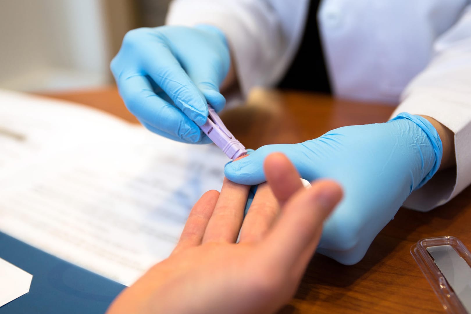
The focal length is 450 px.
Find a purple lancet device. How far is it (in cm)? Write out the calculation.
Location: (222, 136)
Edge pixels: (208, 106), (239, 156)
Span in pixels = √((239 - 208)² + (156 - 106)²) = 59 px
Physical span ≈ 4.2 cm
Depth = focal length × physical span / span in pixels = 450 × 4.2 / 59 = 32.0 cm
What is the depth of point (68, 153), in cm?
44.4
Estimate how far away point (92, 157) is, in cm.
43.6
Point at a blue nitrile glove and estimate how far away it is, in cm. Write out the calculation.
Location: (360, 175)
Edge pixels: (230, 179), (441, 156)
Span in pixels = √((441 - 230)² + (179 - 156)²) = 212 px
Physical span ≈ 13.3 cm
Depth = focal length × physical span / span in pixels = 450 × 13.3 / 212 = 28.2 cm
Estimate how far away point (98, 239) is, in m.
0.327
